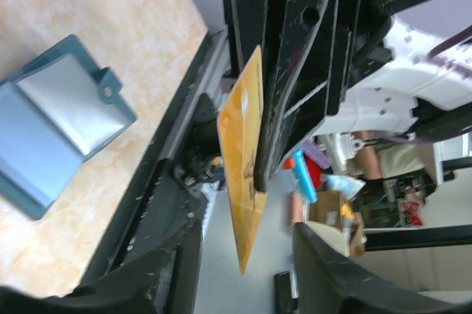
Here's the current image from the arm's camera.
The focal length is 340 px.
(1) Suppose the arm on whichever side of the frame is closer handles the wallet. Is that the right-side arm?
Solution: no
(2) If you cut the photo vertically between the wallet and the orange-yellow credit card at 239,116, would the orange-yellow credit card at 239,116 be on the right-hand piece?
Solution: yes
(3) Suppose we store range-from-camera for the wallet and the orange-yellow credit card at 239,116. Which gets the minimum of the two ranges, the wallet or the orange-yellow credit card at 239,116?
Solution: the orange-yellow credit card
